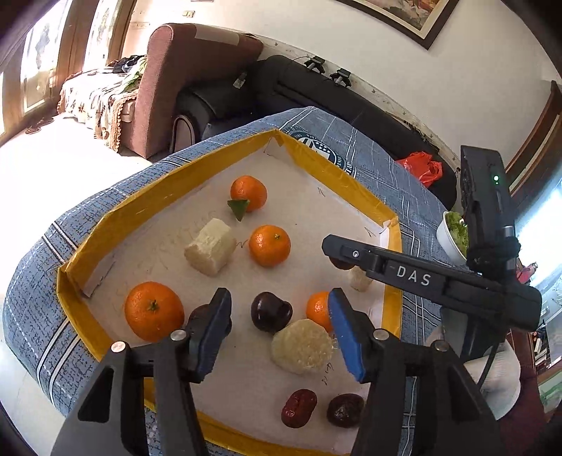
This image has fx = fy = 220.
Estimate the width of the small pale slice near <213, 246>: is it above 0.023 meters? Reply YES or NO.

YES

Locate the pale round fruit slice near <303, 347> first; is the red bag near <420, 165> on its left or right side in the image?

right

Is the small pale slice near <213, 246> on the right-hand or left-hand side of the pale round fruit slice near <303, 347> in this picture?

left

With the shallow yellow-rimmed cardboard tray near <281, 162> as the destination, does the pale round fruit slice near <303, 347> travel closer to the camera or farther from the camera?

farther

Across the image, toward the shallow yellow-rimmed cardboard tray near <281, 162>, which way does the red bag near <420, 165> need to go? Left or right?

left

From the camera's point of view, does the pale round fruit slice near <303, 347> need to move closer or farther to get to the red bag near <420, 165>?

farther

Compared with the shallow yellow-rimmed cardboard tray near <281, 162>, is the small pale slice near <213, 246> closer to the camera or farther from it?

closer

